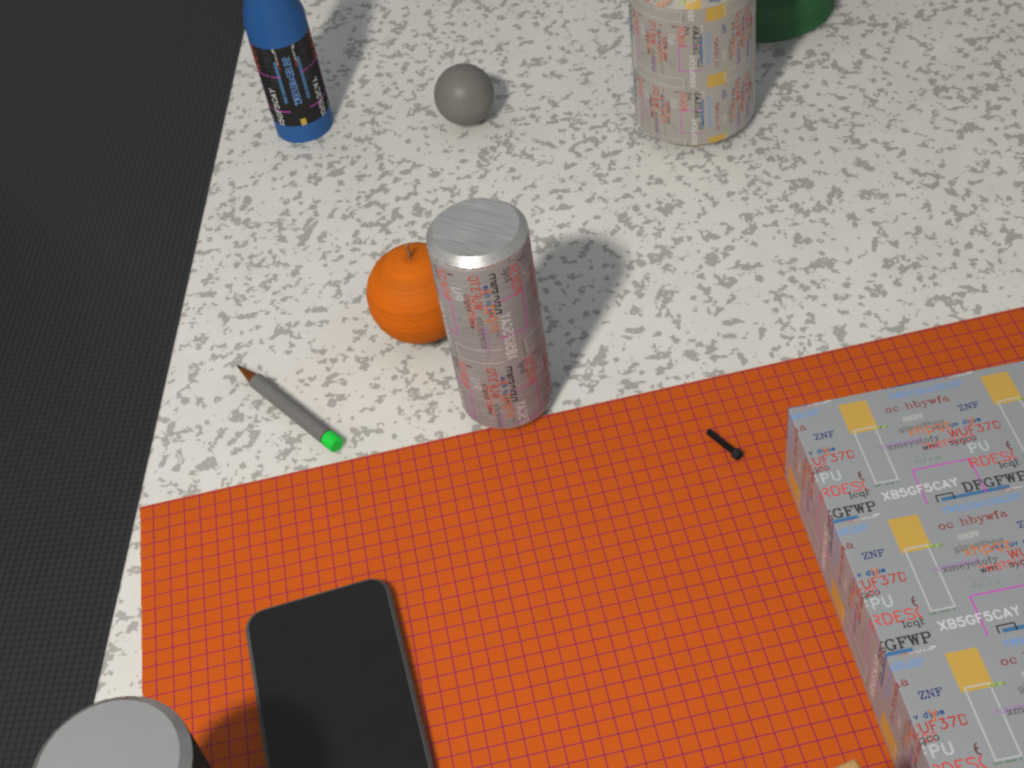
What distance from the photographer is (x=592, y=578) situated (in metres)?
0.72

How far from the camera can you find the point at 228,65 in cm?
245.8

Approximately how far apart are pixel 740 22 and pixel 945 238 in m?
0.19

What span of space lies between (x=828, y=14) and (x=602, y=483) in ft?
1.48

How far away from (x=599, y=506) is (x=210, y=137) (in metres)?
1.73

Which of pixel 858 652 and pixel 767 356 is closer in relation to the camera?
pixel 858 652

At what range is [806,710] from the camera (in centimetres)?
65.7

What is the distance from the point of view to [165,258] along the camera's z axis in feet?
6.99

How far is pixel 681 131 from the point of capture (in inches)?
36.61

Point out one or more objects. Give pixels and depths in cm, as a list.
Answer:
- pen [293,410]: 81.4 cm
- can [491,311]: 72.0 cm

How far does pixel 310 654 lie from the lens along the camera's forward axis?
2.298ft

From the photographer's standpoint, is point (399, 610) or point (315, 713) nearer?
point (315, 713)

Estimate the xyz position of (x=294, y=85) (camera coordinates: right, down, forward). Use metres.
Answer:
(-0.151, -0.207, 0.964)

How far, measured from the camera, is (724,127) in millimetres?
930

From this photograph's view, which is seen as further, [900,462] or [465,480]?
[465,480]

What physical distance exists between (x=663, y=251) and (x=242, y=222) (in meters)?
0.29

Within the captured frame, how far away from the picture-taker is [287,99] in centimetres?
97.2

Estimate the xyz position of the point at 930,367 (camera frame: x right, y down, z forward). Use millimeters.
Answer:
(237, -9, 787)
